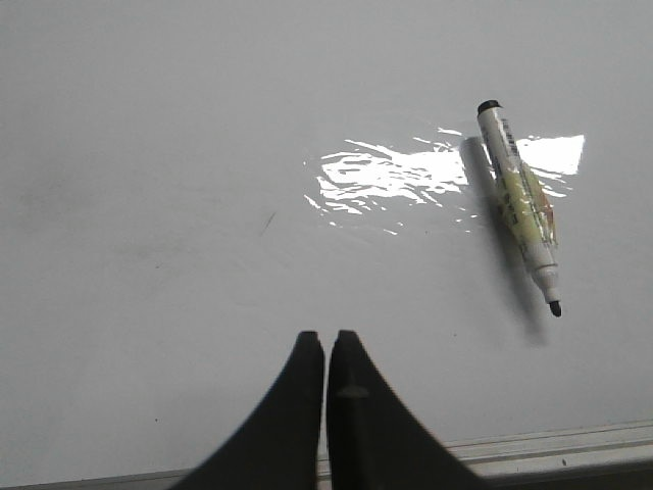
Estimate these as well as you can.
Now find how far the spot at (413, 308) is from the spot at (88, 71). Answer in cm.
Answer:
That's roughly 26.1 centimetres.
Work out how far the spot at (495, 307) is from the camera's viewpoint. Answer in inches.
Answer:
Roughly 11.2 inches from the viewpoint.
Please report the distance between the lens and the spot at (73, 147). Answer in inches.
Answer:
It's about 12.5 inches away.
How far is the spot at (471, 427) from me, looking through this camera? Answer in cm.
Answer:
It's roughly 26.4 centimetres from the lens.
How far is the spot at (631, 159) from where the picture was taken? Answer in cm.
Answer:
31.9 centimetres.
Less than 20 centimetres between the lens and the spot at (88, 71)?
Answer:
no
